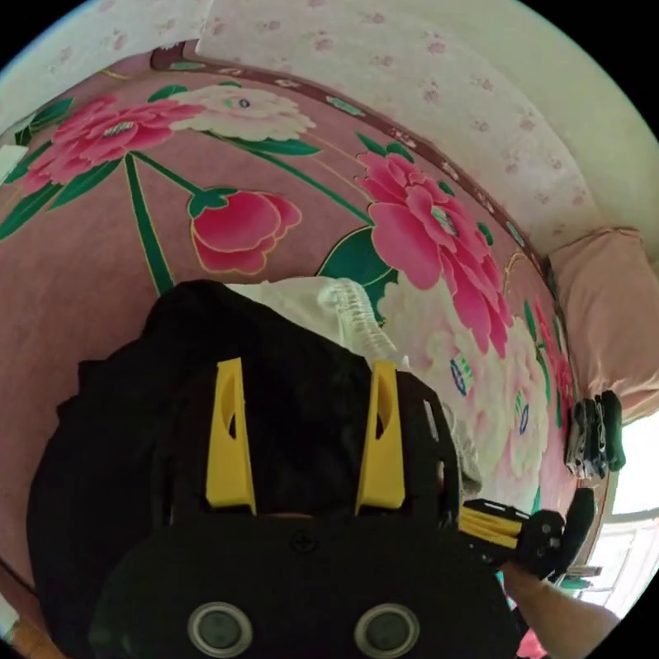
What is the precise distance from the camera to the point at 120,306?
18.0 centimetres

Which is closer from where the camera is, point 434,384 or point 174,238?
point 174,238

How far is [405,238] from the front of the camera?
1.377ft

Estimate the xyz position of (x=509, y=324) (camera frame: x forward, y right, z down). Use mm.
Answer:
(516, 474, -28)

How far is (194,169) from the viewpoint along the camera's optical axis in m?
0.273

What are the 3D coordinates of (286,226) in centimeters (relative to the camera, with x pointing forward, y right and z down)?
(30.2, -5.6, -14.2)

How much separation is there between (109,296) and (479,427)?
56.2 centimetres

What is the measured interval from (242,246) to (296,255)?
0.228ft

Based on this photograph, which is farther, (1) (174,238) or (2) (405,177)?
(2) (405,177)

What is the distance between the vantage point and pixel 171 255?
22.1 centimetres

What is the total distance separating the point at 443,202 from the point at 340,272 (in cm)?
52.8

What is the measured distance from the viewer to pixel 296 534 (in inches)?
1.62

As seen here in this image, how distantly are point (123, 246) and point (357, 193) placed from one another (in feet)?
1.298

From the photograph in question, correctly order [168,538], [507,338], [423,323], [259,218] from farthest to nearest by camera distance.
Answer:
1. [507,338]
2. [423,323]
3. [259,218]
4. [168,538]

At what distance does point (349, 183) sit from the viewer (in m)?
0.415

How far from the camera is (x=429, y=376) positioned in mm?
319

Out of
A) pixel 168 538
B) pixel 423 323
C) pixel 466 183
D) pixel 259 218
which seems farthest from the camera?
pixel 466 183

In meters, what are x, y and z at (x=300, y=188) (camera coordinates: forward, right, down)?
(0.342, -0.042, -0.229)

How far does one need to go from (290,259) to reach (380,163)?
452 millimetres

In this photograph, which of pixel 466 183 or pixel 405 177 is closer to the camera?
pixel 405 177

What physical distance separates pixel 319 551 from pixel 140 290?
27.1 cm

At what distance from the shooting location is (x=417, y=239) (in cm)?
43.8

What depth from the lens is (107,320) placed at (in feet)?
0.555
